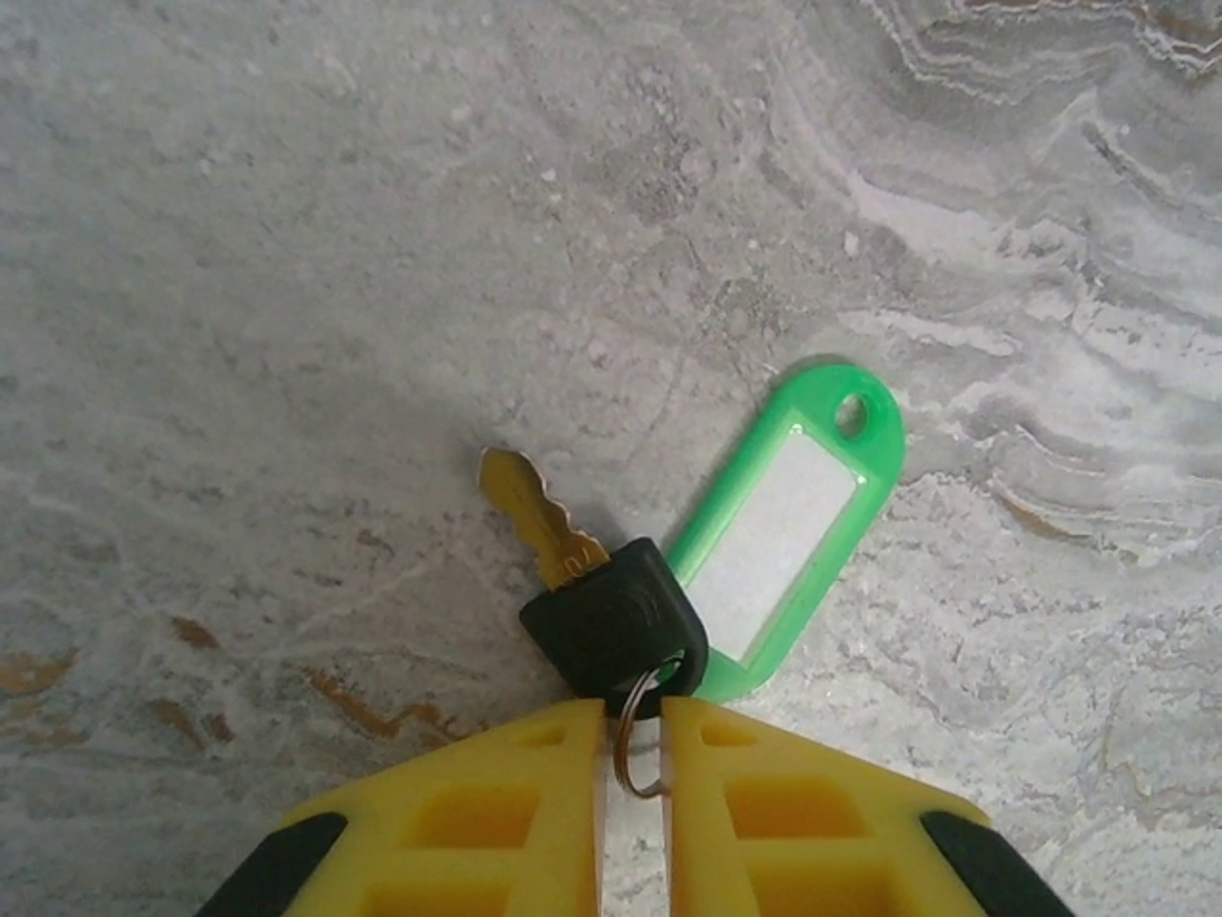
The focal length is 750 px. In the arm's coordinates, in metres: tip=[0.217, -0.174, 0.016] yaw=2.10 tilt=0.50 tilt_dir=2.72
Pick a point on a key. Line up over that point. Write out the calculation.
Key: at (613, 619)
Where the gripper would land: (628, 738)
Gap right in the picture ≈ -0.003 m
Gap up in the picture ≈ 0.017 m
Picture right, in the arm's axes = (cos(yaw), sin(yaw)) = (cos(2.10), sin(2.10)) = (-0.505, 0.863)
Picture up, in the arm's axes = (-sin(yaw), cos(yaw)) = (-0.863, -0.505)
Move = gap right · picture right + gap up · picture up = -0.003 · (-0.505, 0.863) + 0.017 · (-0.863, -0.505) = (-0.013, -0.011) m
Goal = tip + move = (0.217, -0.174) + (-0.013, -0.011) = (0.204, -0.185) m
Distance to move = √((-0.013)² + (-0.011)²) = 0.017 m
Lined up to begin with (within 0.02 m)? 0.017 < 0.02, so yes
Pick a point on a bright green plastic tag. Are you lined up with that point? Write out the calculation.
Bright green plastic tag: at (766, 545)
Where the gripper would land: (628, 738)
Gap right in the picture ≈ 0.020 m
Gap up in the picture ≈ 0.023 m
Picture right, in the arm's axes = (cos(yaw), sin(yaw)) = (cos(2.10), sin(2.10)) = (-0.505, 0.863)
Picture up, in the arm's axes = (-sin(yaw), cos(yaw)) = (-0.863, -0.505)
Move = gap right · picture right + gap up · picture up = 0.020 · (-0.505, 0.863) + 0.023 · (-0.863, -0.505) = (-0.030, 0.006) m
Goal = tip + move = (0.217, -0.174) + (-0.030, 0.006) = (0.187, -0.168) m
Distance to move = √((-0.030)² + 0.006²) = 0.031 m
Lined up (within 0.02 m)? 0.031 ≥ 0.02, so no
